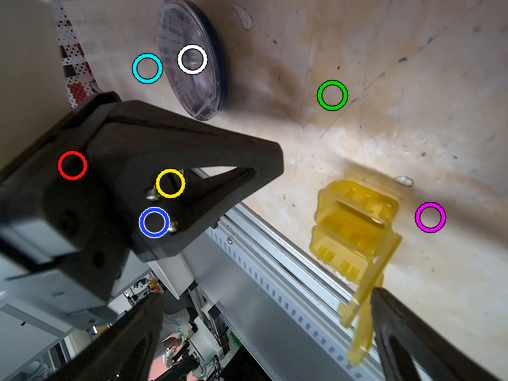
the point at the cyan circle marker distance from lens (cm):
25
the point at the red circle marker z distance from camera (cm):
7
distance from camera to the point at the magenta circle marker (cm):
10
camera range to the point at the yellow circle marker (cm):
11
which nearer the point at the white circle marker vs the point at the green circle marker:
point at the green circle marker
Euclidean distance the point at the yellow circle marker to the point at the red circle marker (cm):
4
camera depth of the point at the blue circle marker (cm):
10
